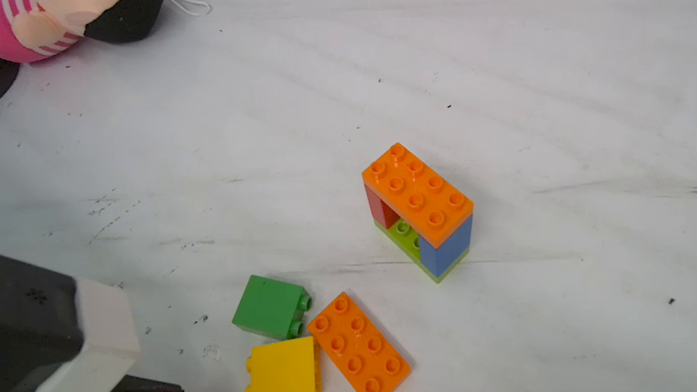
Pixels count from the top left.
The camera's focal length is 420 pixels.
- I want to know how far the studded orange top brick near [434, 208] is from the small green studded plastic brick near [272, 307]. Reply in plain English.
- The distance of the studded orange top brick near [434, 208] from the small green studded plastic brick near [272, 307] is about 0.120 meters.
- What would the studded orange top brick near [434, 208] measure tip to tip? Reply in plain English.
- Judging from the image, the studded orange top brick near [434, 208] is about 0.064 meters long.
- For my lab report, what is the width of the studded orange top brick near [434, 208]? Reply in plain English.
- The studded orange top brick near [434, 208] is approximately 0.031 meters in width.
